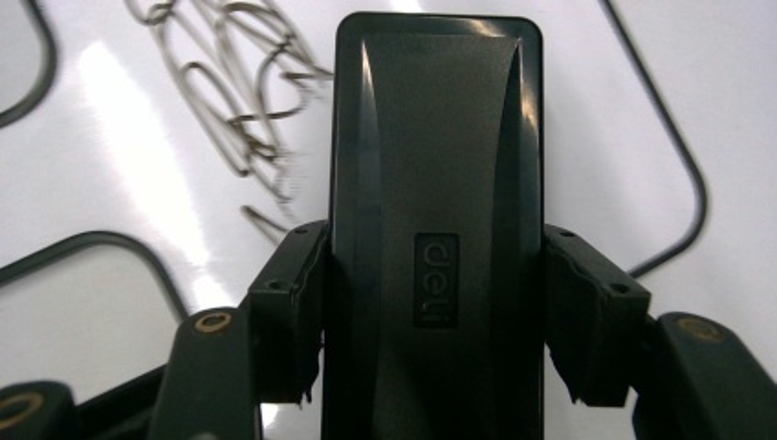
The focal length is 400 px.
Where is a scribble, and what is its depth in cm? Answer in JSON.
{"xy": [224, 30], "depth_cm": 11.7}
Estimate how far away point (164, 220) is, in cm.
11.2
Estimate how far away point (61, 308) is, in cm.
11.1
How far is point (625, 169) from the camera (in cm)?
12.5
